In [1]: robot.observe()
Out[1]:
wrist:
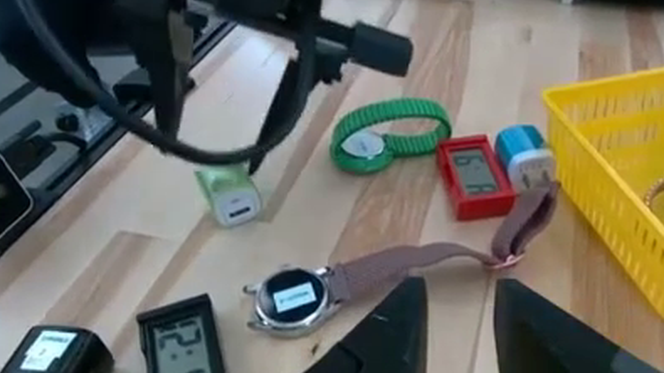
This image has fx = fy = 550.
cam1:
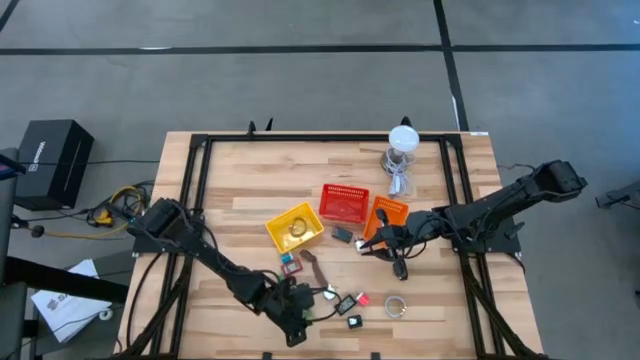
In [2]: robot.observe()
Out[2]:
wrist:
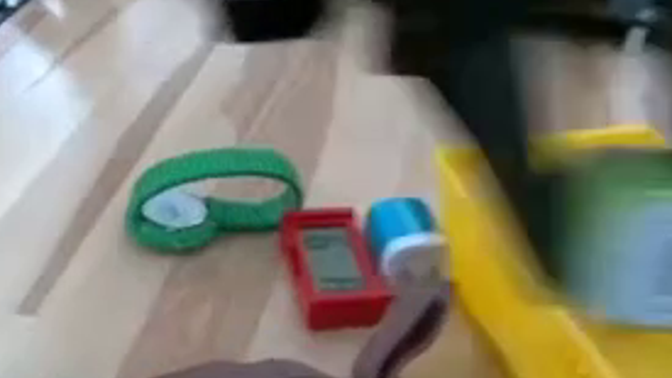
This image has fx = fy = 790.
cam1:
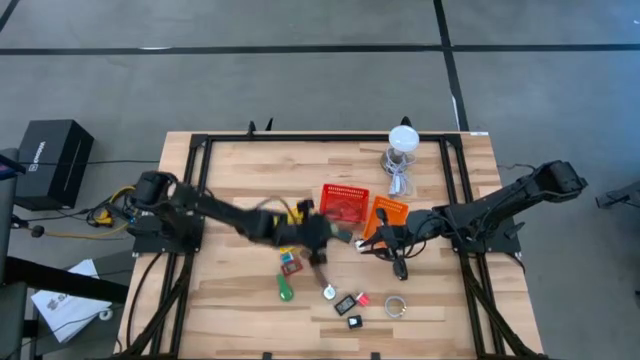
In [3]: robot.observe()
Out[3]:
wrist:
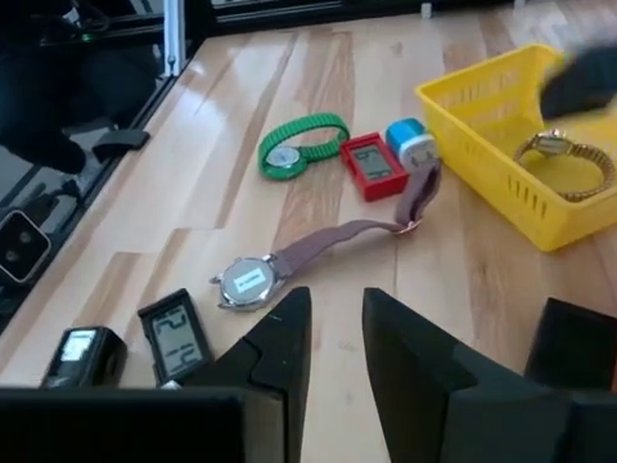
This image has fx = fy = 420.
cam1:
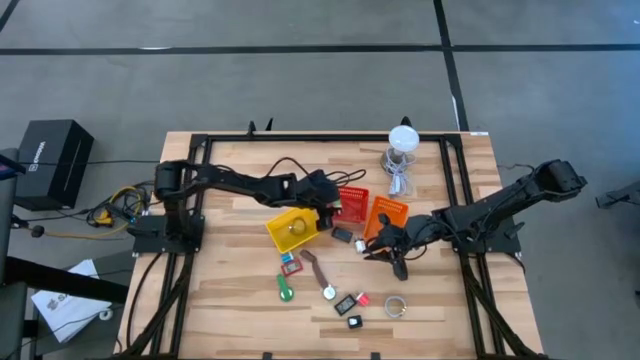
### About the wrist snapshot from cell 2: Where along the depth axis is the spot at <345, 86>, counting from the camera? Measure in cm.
50.0 cm.

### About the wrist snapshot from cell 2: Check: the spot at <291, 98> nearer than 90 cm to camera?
Yep.

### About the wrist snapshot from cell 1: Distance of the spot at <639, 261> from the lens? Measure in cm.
25.8 cm.

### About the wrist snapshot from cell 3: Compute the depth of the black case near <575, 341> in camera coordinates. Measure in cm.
20.9 cm.

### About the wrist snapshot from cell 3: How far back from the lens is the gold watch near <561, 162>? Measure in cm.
31.2 cm.

